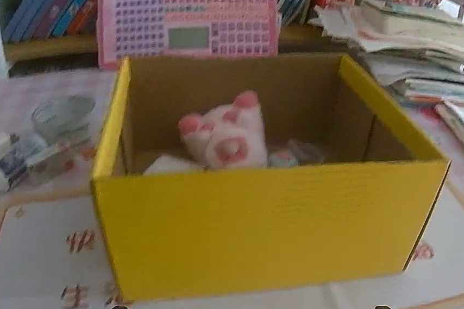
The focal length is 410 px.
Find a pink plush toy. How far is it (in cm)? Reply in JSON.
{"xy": [227, 133], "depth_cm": 37.0}
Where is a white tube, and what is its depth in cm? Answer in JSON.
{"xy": [7, 174], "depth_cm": 37.8}
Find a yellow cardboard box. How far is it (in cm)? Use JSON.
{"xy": [262, 223], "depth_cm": 26.7}
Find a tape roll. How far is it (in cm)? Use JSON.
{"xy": [63, 114], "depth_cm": 48.2}
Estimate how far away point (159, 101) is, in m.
0.417
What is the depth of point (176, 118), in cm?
43.4
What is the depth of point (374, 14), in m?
0.633
